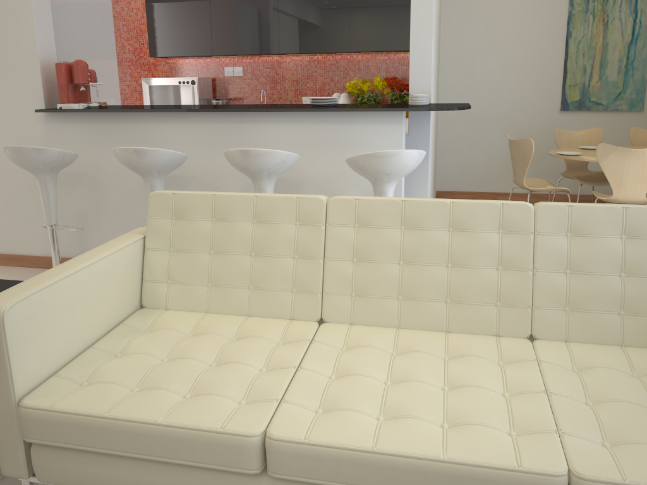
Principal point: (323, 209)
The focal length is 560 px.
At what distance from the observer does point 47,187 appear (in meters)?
3.70

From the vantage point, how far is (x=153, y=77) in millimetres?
7098

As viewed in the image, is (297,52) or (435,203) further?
(297,52)

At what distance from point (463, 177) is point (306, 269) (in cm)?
467

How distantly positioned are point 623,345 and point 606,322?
0.31 feet

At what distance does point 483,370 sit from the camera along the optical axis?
183 cm

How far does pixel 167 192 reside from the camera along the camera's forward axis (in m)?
2.38

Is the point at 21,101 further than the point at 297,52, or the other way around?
the point at 297,52

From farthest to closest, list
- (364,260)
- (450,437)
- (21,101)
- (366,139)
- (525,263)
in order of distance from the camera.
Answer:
1. (21,101)
2. (366,139)
3. (364,260)
4. (525,263)
5. (450,437)

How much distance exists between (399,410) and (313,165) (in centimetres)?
224

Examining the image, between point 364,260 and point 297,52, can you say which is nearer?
point 364,260

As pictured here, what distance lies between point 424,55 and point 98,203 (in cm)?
258

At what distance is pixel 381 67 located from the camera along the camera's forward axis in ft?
21.2

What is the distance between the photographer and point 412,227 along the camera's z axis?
7.07 ft

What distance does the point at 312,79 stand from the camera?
6.66 metres

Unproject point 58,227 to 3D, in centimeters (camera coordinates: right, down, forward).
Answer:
(-199, 13, 421)

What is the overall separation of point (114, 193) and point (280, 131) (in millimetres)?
1339

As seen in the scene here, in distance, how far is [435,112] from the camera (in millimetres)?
5143

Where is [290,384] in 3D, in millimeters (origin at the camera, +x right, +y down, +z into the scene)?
(-102, 553, 1761)

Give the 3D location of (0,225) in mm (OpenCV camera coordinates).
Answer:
(-2491, 126, 4320)

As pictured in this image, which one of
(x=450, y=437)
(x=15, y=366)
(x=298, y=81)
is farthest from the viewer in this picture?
(x=298, y=81)

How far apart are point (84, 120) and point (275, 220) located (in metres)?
2.36

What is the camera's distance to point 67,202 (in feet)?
13.6
